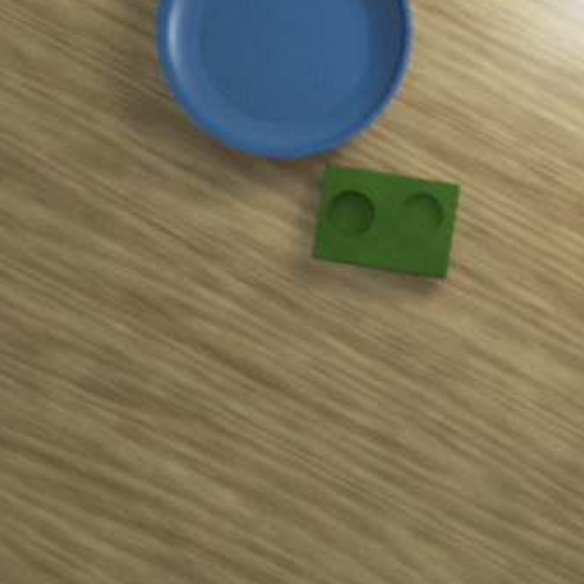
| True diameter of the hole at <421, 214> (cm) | 4.0 |
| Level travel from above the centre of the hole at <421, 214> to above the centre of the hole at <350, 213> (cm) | 6.4 |
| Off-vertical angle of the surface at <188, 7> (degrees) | 67 |
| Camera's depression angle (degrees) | 86 |
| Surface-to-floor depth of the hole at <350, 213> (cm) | 1.5 |
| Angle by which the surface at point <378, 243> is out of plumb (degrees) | 90 |
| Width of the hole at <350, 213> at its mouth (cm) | 4.4 |
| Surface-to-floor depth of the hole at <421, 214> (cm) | 0.7 |
